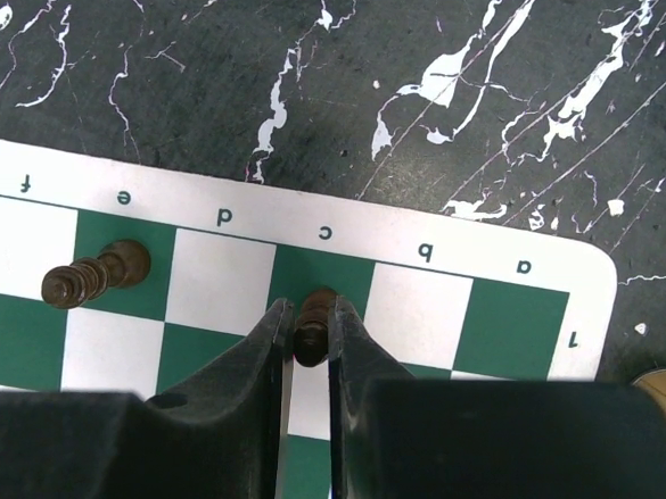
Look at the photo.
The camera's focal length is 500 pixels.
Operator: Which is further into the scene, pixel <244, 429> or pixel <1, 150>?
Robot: pixel <1, 150>
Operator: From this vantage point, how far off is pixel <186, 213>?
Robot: Approximately 18.0 cm.
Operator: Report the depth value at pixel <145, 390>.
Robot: Looks like 19.1 cm.
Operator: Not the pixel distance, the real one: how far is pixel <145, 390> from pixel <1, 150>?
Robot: About 10.3 cm apart.
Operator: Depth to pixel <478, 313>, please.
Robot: 18.5 cm, roughly.
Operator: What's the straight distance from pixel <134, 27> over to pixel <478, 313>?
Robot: Looks like 16.1 cm.
